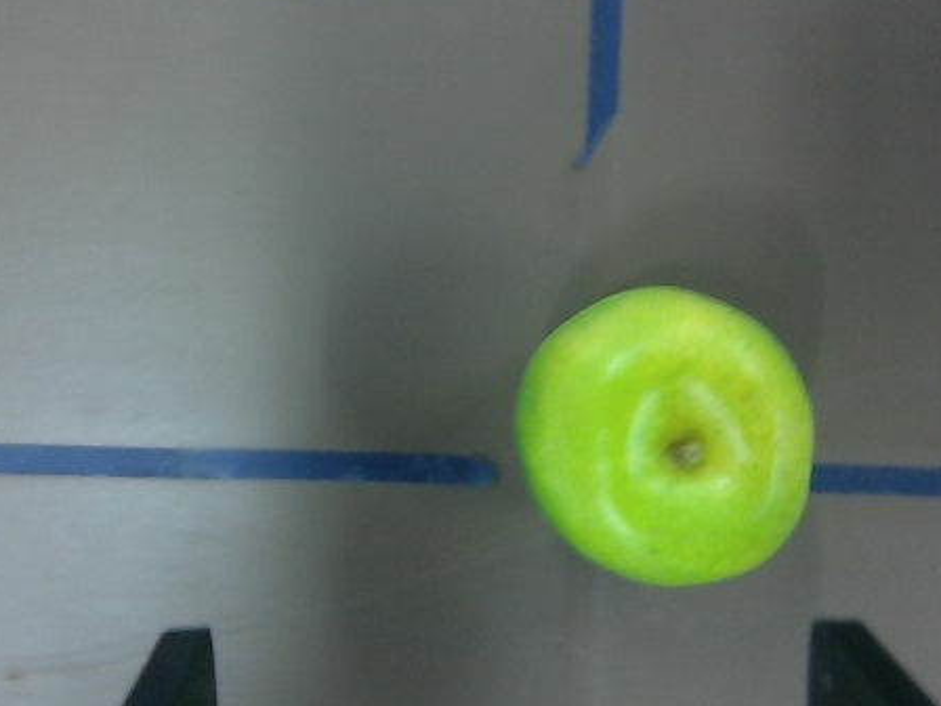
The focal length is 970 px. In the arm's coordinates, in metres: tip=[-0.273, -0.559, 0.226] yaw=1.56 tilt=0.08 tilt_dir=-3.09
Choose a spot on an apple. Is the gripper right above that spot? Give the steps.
Apple: pixel (664, 408)
Where the gripper would land: (474, 449)
Gap right in the picture: about 0.051 m
Gap up in the picture: about 0.022 m
Picture right, in the arm's axes = (cos(yaw), sin(yaw)) = (cos(1.56), sin(1.56)) = (0.011, 1.000)
Picture up, in the arm's axes = (-sin(yaw), cos(yaw)) = (-1.000, 0.011)
Move = gap right * picture right + gap up * picture up = 0.051 * (0.011, 1.000) + 0.022 * (-1.000, 0.011) = (-0.021, 0.051) m
Goal = tip + move = (-0.273, -0.559) + (-0.021, 0.051) = (-0.294, -0.508) m
Distance to move = sqrt((-0.021)^2 + 0.051^2) = 0.055 m
Lined up (within 0.02 m)? 0.055 >= 0.02, so no
